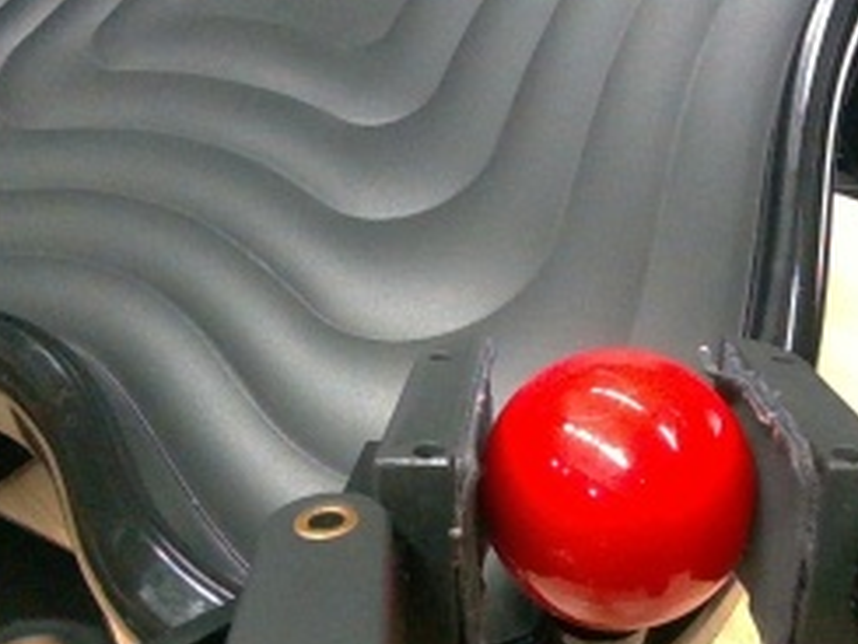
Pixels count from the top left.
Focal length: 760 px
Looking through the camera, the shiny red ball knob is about 8.0 centimeters away.
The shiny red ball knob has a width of 3.1 centimeters.
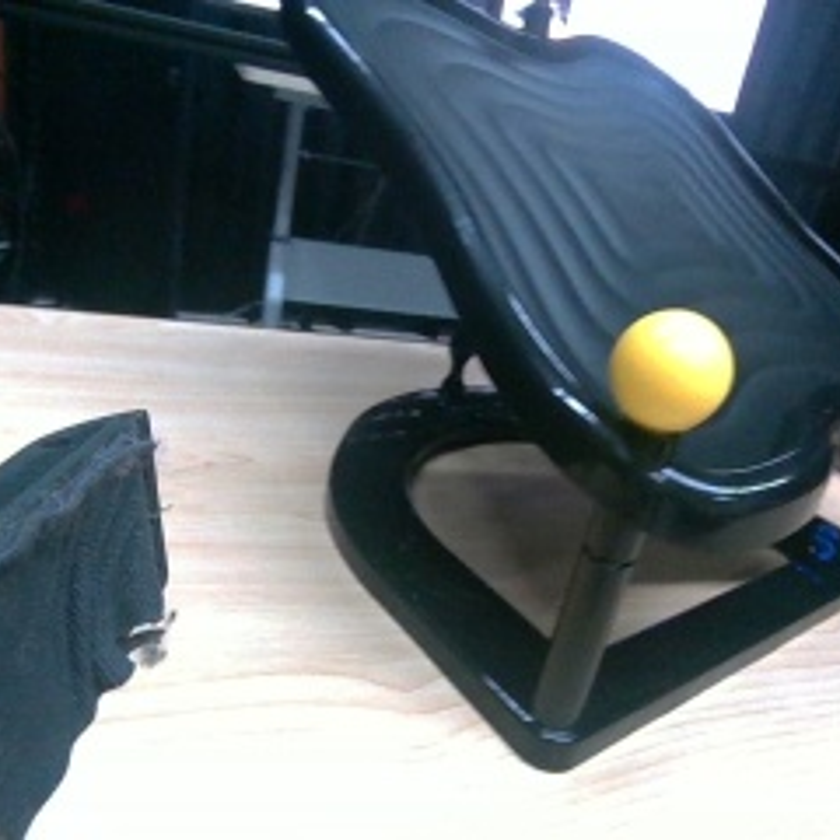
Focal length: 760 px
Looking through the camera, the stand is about 28.3 centimeters away.
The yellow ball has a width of 3.0 centimeters.
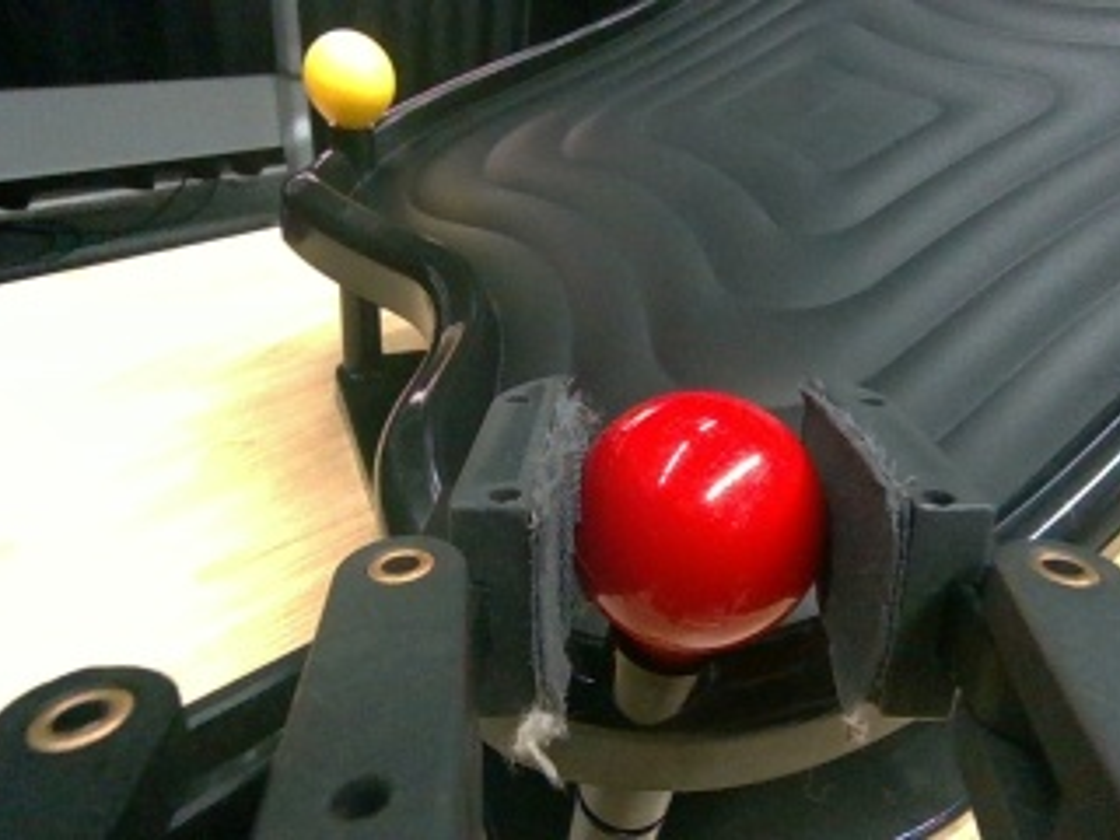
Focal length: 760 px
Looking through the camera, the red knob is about 8.2 centimeters away.
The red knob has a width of 2.8 centimeters.
